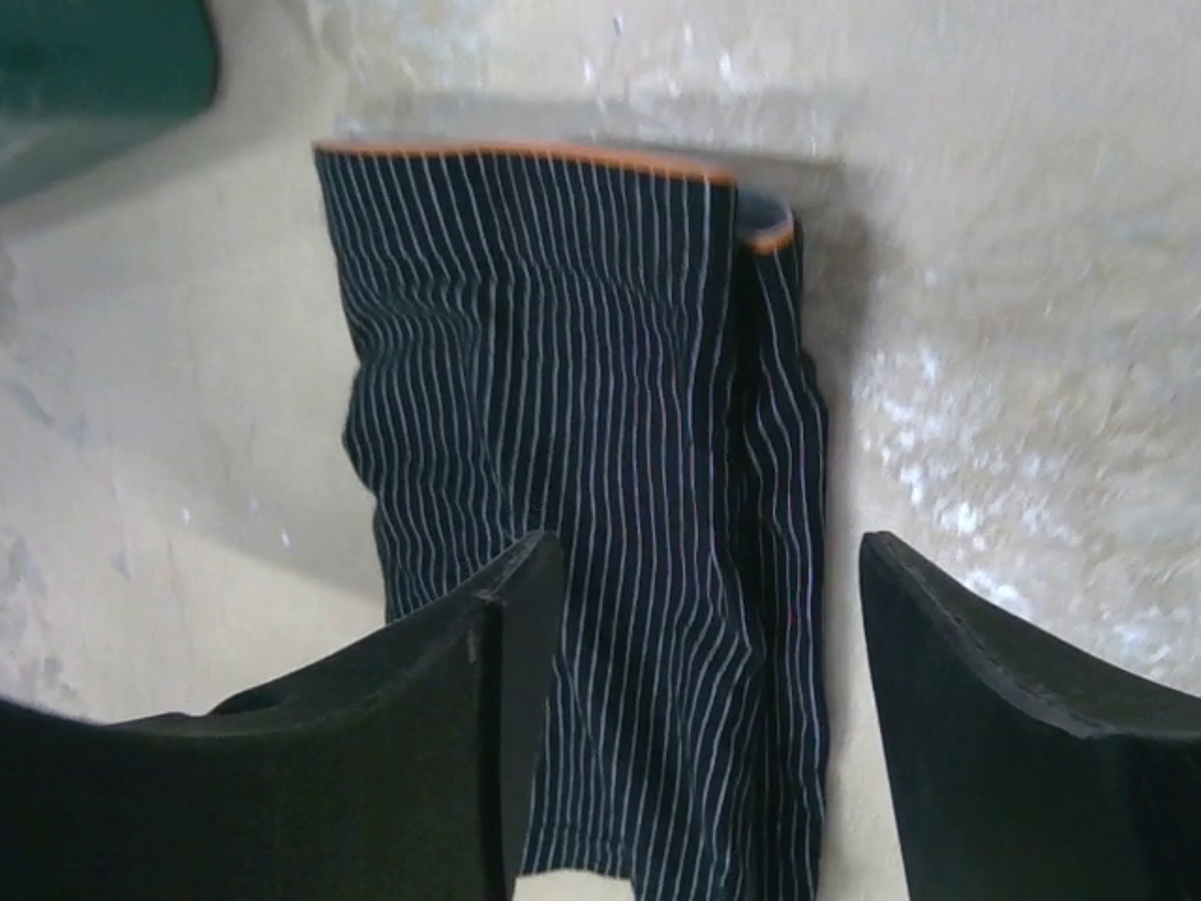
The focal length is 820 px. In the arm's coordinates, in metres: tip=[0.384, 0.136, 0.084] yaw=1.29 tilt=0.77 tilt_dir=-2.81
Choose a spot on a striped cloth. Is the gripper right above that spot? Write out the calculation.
Striped cloth: at (584, 395)
Spot straight below the gripper: (846, 454)
Error right in the picture ≈ -0.067 m
Error up in the picture ≈ 0.013 m
Picture right, in the arm's axes = (cos(yaw), sin(yaw)) = (cos(1.29), sin(1.29)) = (0.277, 0.961)
Picture up, in the arm's axes = (-sin(yaw), cos(yaw)) = (-0.961, 0.277)
Move = error right × picture right + error up × picture up = -0.067 × (0.277, 0.961) + 0.013 × (-0.961, 0.277) = (-0.031, -0.061) m
Target = tip + move = (0.384, 0.136) + (-0.031, -0.061) = (0.353, 0.075) m
Length of the move = √((-0.031)² + (-0.061)²) = 0.068 m
Lined up (within 0.02 m)? 0.068 ≥ 0.02, so no
